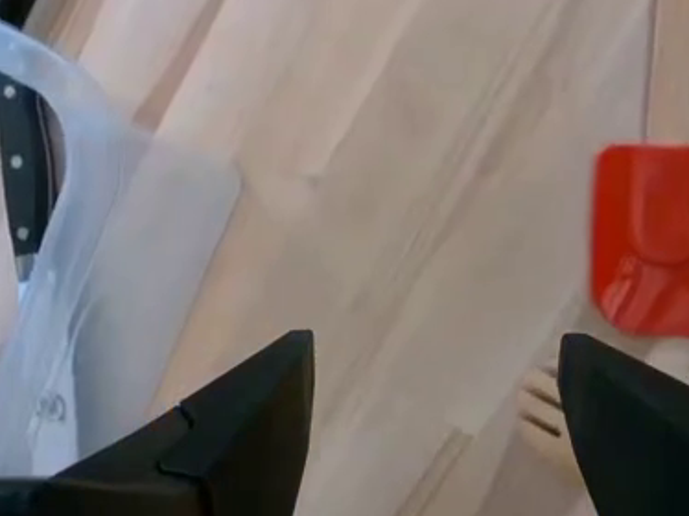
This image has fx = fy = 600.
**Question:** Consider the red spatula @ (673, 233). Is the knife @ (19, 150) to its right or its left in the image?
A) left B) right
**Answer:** A) left

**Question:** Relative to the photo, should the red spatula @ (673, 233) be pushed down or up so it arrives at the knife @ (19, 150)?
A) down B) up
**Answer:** B) up

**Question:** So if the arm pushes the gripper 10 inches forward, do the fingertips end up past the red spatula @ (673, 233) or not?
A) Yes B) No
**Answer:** A) Yes

